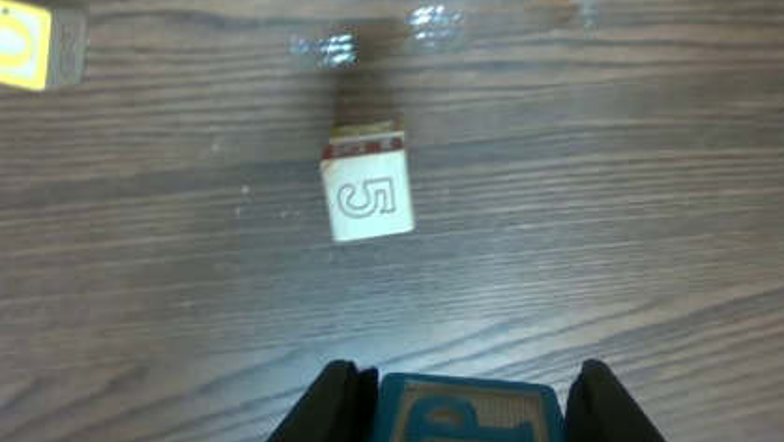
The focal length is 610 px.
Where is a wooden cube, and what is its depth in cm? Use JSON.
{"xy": [363, 163], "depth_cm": 21.4}
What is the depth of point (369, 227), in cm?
21.9
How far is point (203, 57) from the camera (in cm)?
25.4
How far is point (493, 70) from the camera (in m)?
0.27
